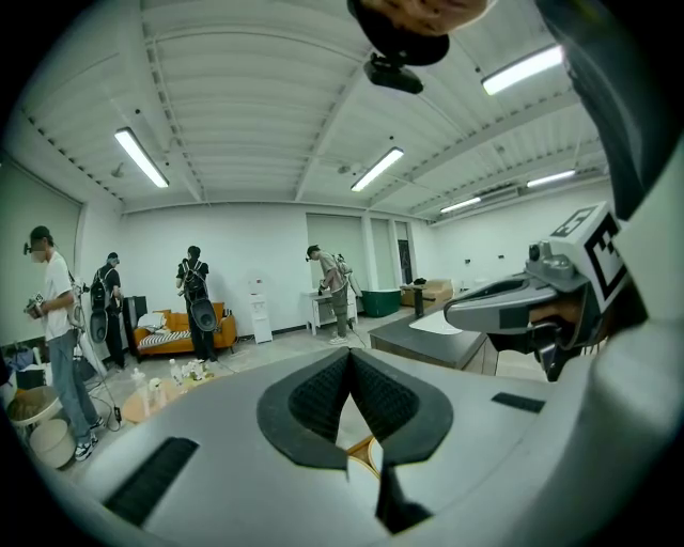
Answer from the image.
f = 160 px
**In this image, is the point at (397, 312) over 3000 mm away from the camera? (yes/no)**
Yes.

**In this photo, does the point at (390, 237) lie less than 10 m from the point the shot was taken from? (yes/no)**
Yes.

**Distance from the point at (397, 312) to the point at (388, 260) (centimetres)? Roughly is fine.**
Roughly 156 cm.

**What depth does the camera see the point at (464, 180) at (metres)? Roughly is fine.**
Roughly 2.84 m.

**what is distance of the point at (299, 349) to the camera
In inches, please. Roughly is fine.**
Roughly 87 in.

